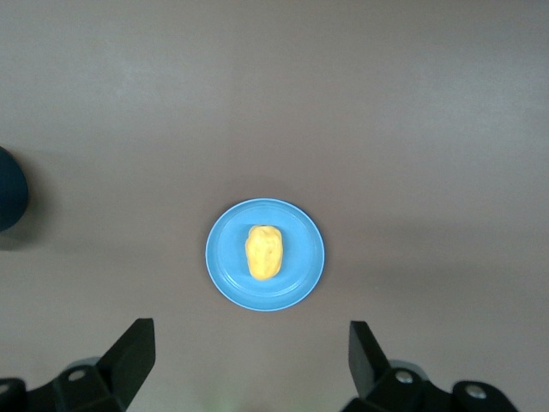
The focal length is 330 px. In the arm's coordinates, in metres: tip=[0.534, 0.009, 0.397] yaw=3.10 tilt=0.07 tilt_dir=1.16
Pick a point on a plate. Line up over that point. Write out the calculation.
Plate: at (301, 257)
Going straight down, the gripper lands at: (273, 200)
Offset right in the image ~ 0.046 m
Offset up in the image ~ -0.097 m
Image right, in the arm's axes = (cos(yaw), sin(yaw)) = (cos(3.10), sin(3.10)) = (-0.999, 0.042)
Image up, in the arm's axes = (-sin(yaw), cos(yaw)) = (-0.042, -0.999)
Move = offset right * image right + offset up * image up = 0.046 * (-0.999, 0.042) + (-0.097) * (-0.042, -0.999) = (-0.042, 0.099) m
Goal = tip + move = (0.534, 0.009) + (-0.042, 0.099) = (0.492, 0.108) m
Length of the move = sqrt((-0.042)**2 + 0.099**2) = 0.108 m
Lined up before the move (within 0.02 m)? 0.108 >= 0.02, so no
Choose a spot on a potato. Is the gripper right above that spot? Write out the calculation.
Potato: at (263, 252)
Going straight down, the gripper lands at: (273, 200)
Offset right in the image ~ -0.015 m
Offset up in the image ~ -0.075 m
Image right, in the arm's axes = (cos(yaw), sin(yaw)) = (cos(3.10), sin(3.10)) = (-0.999, 0.042)
Image up, in the arm's axes = (-sin(yaw), cos(yaw)) = (-0.042, -0.999)
Move = offset right * image right + offset up * image up = -0.015 * (-0.999, 0.042) + (-0.075) * (-0.042, -0.999) = (0.018, 0.074) m
Goal = tip + move = (0.534, 0.009) + (0.018, 0.074) = (0.552, 0.083) m
Length of the move = sqrt(0.018**2 + 0.074**2) = 0.076 m
Lined up (within 0.02 m)? 0.076 >= 0.02, so no
